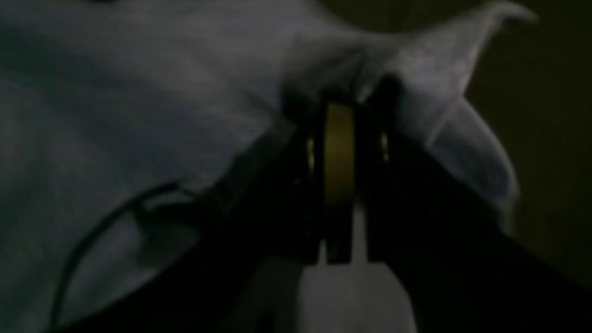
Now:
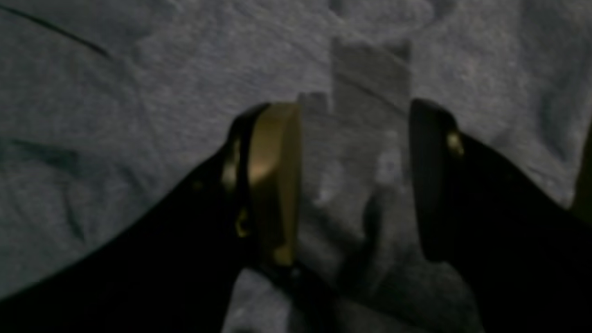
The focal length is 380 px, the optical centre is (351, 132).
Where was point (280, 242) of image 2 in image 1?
on the gripper
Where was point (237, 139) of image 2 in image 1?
on the gripper
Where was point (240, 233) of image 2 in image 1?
on the gripper
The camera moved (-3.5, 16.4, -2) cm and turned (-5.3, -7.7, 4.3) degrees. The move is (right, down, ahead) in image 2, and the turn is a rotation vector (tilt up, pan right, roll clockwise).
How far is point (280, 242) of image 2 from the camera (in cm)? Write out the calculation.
Same point in image 1: it moves with the camera, so can't triangulate
Depth by eye ≈ 8.7 cm
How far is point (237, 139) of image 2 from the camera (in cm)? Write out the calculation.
Same point in image 1: it moves with the camera, so can't triangulate
Depth by eye ≈ 8.1 cm
